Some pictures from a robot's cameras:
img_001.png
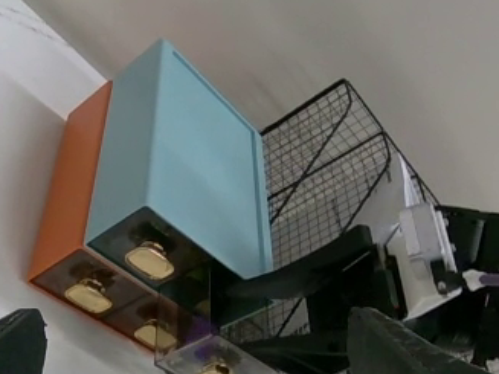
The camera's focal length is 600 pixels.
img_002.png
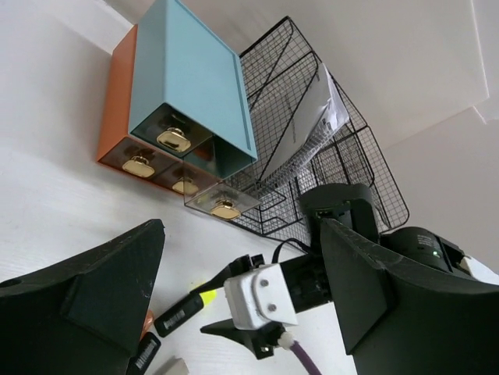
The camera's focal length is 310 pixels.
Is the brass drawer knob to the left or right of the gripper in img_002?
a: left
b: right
a

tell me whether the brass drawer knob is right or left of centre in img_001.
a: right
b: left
b

